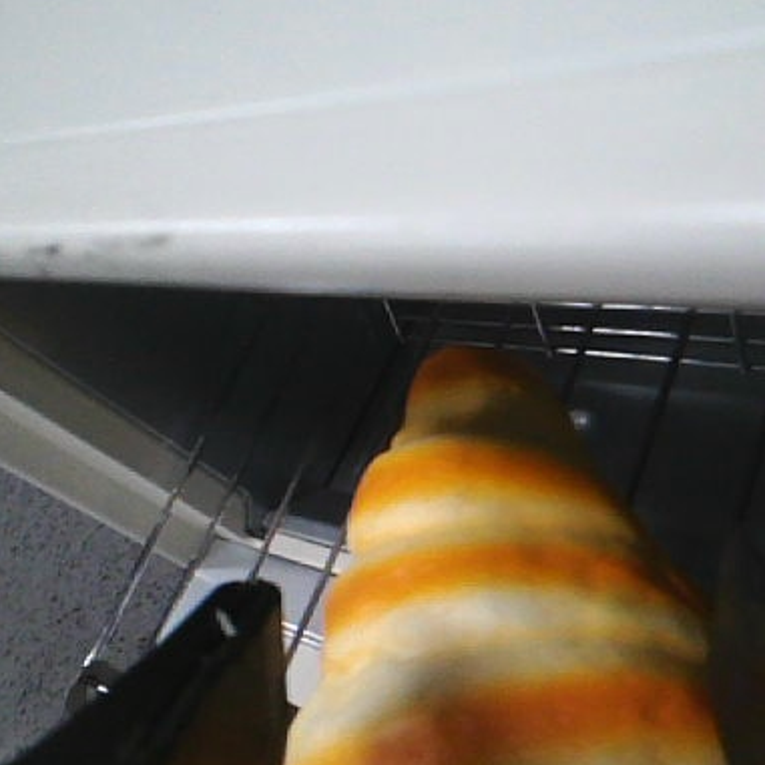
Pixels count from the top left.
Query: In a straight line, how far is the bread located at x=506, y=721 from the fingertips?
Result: 0.3 in
